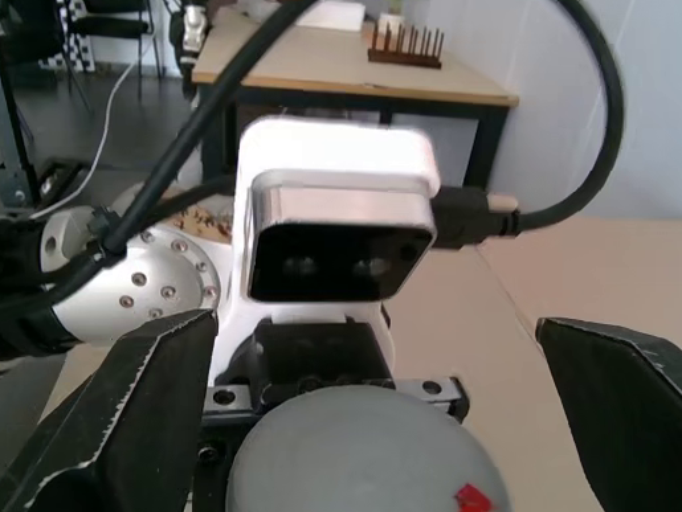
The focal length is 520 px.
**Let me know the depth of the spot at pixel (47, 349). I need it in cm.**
22.9 centimeters

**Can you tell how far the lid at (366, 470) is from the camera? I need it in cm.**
9.3 centimeters

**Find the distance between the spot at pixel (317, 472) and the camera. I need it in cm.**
9.2 centimeters

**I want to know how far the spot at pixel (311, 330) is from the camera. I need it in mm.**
151 millimeters

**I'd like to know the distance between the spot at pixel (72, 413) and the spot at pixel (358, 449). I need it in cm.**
5.2 centimeters

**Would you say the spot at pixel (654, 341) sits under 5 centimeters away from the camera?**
No

